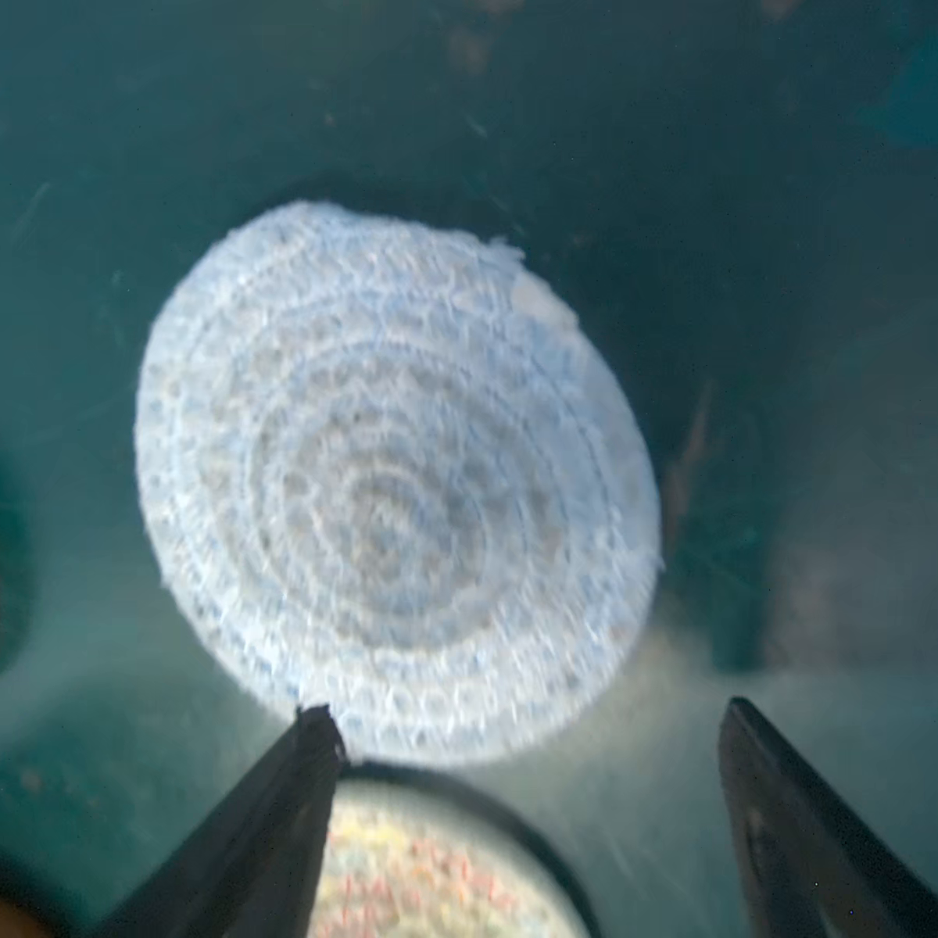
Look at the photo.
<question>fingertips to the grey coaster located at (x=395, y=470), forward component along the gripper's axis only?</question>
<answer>2.3 cm from the fingertips.</answer>
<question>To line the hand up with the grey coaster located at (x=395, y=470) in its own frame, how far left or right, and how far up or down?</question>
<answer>You'd move 2.1 cm to the left and 3.8 cm up.</answer>
